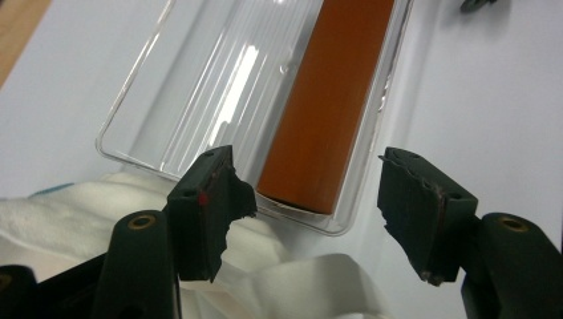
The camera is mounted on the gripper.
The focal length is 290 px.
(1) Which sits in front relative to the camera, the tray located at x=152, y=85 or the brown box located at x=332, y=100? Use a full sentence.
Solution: Of the tray located at x=152, y=85 and the brown box located at x=332, y=100, the camera is closer to the brown box.
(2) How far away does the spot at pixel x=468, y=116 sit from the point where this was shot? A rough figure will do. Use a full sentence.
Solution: From the viewpoint of this photo, the spot at pixel x=468, y=116 is 237 millimetres away.
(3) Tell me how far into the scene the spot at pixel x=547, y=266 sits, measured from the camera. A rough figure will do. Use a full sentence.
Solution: Seen from the camera, the spot at pixel x=547, y=266 lies at a depth of 55 millimetres.
